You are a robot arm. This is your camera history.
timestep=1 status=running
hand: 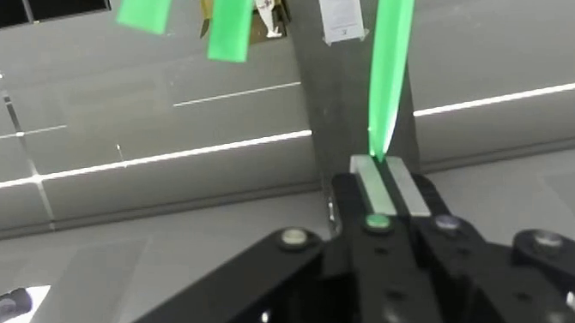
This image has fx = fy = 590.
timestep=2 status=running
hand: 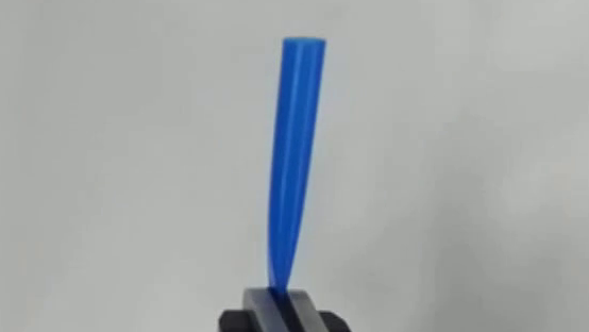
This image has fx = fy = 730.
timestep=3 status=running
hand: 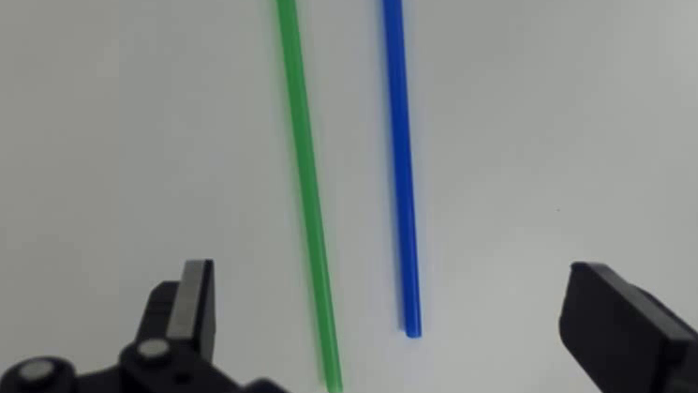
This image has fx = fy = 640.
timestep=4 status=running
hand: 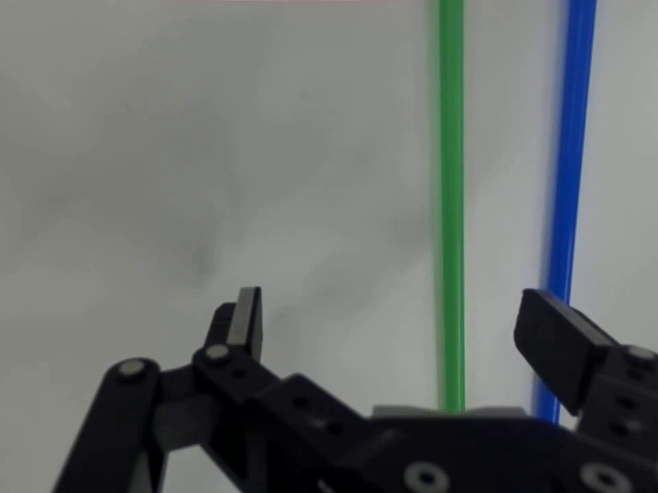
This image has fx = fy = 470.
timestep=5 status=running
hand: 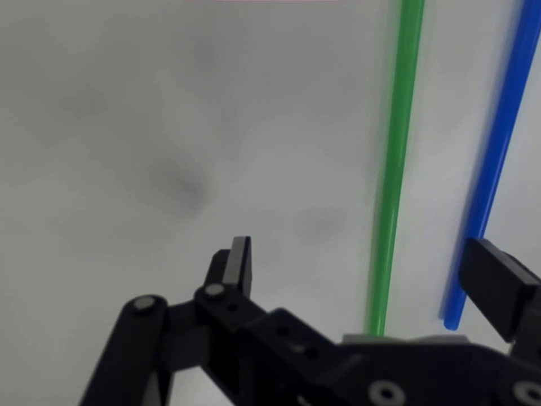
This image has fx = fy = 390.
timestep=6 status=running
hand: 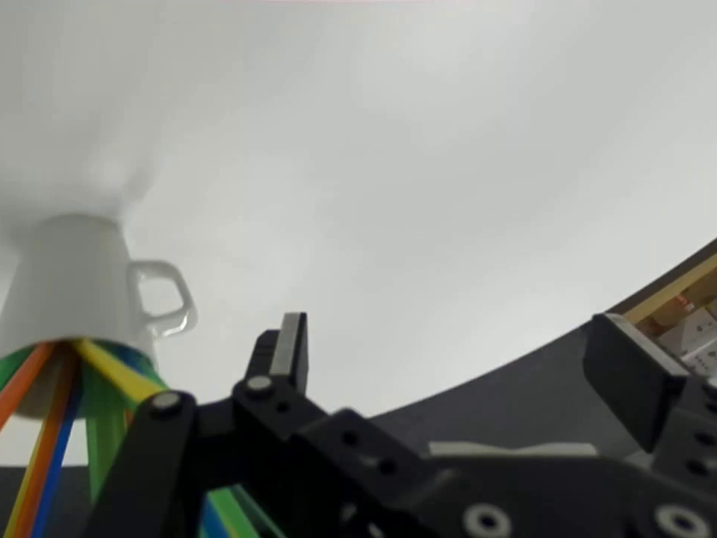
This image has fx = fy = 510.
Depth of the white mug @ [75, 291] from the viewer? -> 0.28 m
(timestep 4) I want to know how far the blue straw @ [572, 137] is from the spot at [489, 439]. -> 0.14 m
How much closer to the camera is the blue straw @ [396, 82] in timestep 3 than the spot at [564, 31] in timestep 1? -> 3.25 m
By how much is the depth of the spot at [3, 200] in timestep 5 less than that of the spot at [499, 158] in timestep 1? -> 3.75 m
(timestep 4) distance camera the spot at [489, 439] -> 0.08 m
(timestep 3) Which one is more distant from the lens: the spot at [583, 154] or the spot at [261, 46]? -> The spot at [583, 154]
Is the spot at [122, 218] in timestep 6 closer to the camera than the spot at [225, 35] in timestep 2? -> No
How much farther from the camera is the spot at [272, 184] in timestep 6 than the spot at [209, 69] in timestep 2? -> 0.14 m
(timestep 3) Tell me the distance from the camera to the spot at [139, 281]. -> 0.28 m
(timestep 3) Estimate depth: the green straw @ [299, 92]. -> 0.29 m
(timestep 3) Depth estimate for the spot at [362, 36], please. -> 0.29 m
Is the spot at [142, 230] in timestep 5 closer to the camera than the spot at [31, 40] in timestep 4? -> No
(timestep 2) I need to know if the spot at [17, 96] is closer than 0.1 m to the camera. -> No
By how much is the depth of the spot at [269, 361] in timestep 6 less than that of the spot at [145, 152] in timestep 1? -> 3.85 m
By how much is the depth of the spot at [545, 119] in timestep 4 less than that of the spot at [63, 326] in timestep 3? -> 0.09 m
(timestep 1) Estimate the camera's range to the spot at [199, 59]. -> 3.67 m
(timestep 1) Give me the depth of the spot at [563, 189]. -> 2.73 m
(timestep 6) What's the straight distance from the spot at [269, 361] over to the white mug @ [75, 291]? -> 0.21 m
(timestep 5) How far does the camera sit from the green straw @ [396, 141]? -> 0.17 m
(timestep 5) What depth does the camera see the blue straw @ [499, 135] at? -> 0.17 m
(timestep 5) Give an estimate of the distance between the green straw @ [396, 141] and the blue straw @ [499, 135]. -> 0.05 m
